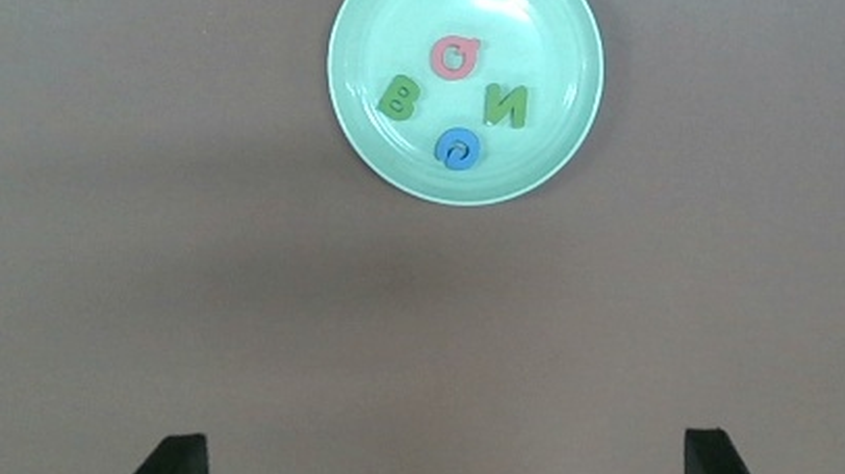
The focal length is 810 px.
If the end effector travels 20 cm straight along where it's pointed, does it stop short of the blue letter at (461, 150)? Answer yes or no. yes
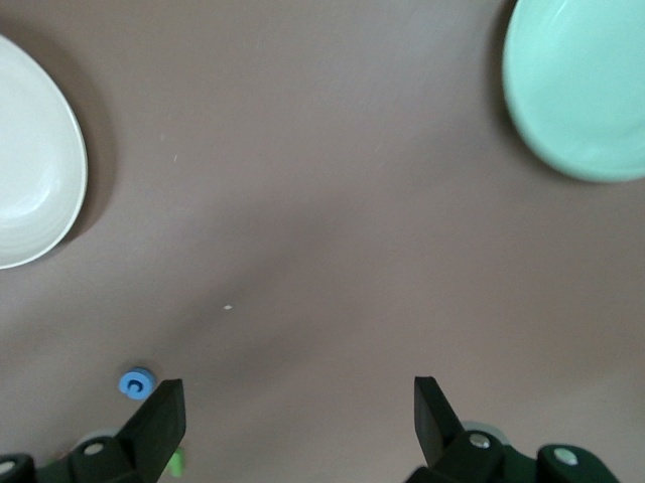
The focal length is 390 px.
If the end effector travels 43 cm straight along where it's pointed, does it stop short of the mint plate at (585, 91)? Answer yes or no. no
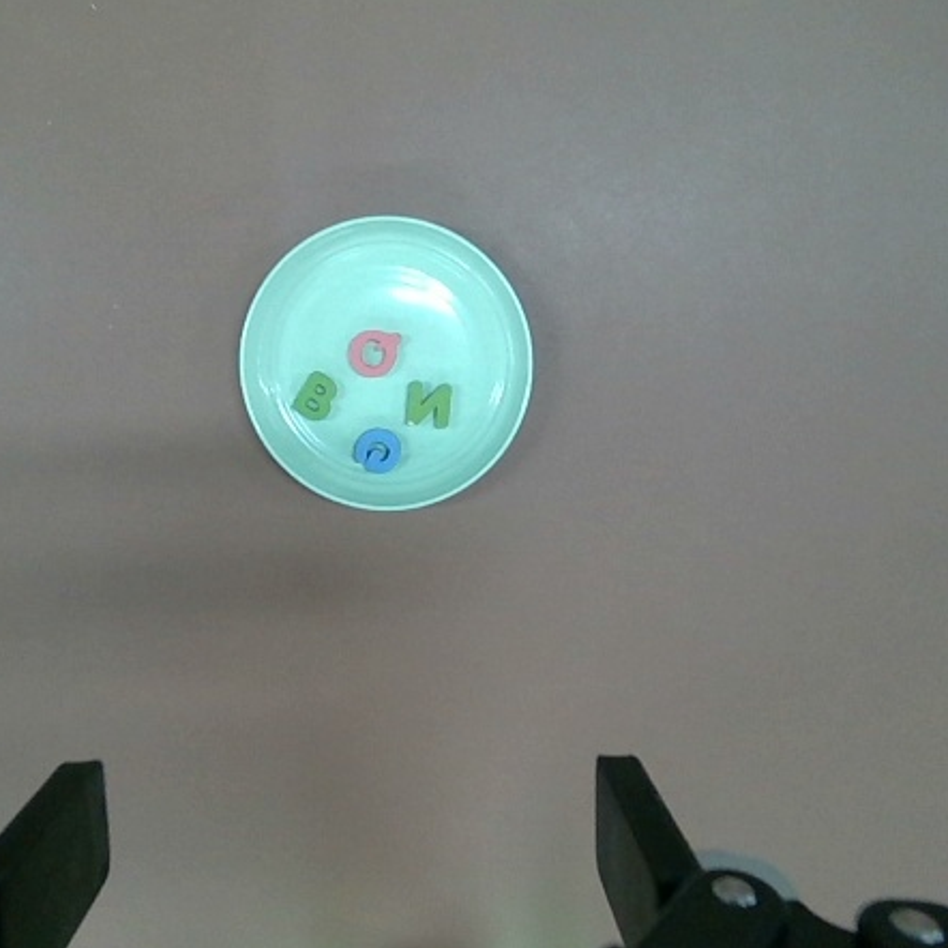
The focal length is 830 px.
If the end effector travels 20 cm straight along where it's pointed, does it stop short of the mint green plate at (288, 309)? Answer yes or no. yes
